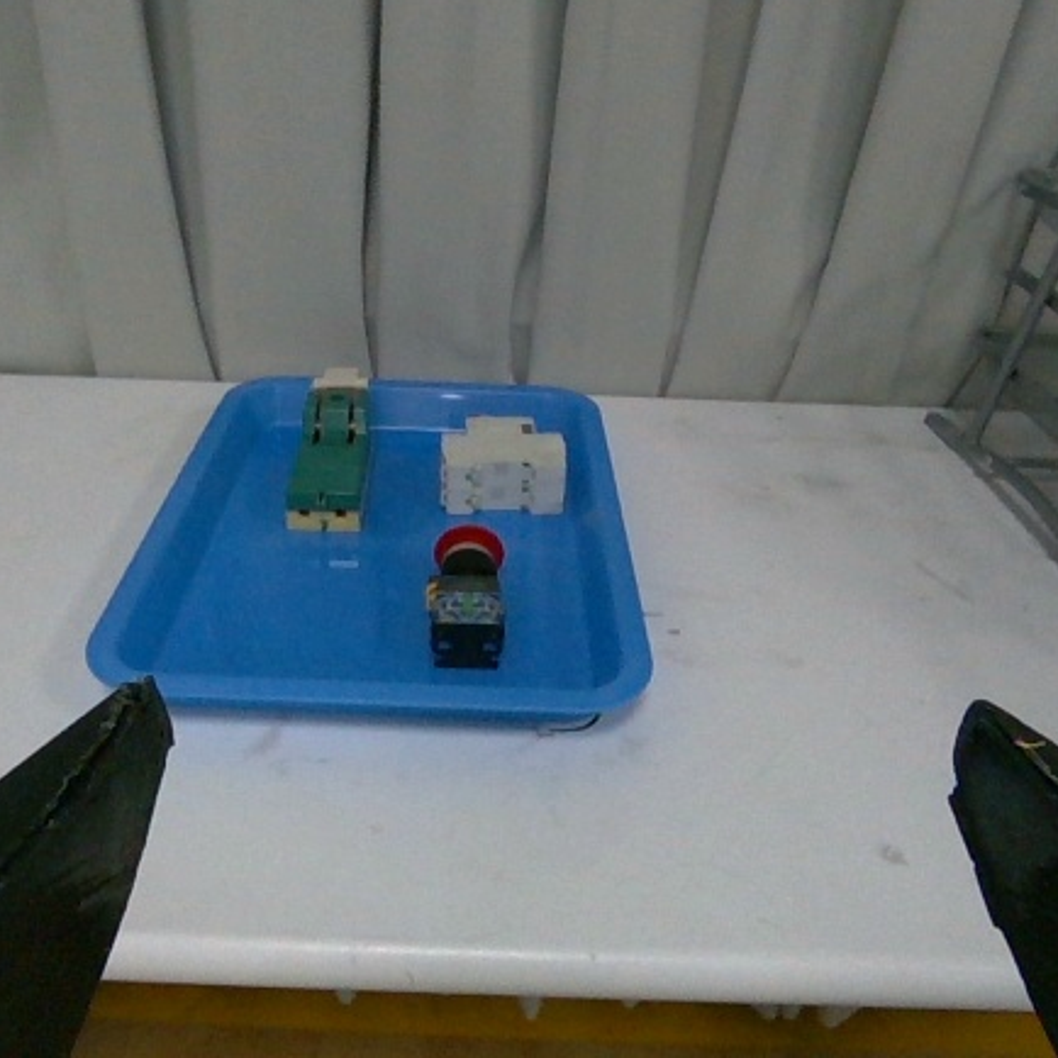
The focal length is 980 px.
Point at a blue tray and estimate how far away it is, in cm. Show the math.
Location: (264, 617)
Edge pixels: (149, 533), (633, 561)
Size in pixels = sqrt((633 - 149)^2 + (561 - 533)^2) = 485 px
True size ≈ 26.5 cm
Distance = focal length * true size / size in pixels = 980 * 26.5 / 485 = 53.5 cm
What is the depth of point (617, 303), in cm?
71.4
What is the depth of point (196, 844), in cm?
39.8
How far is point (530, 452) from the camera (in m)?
0.61
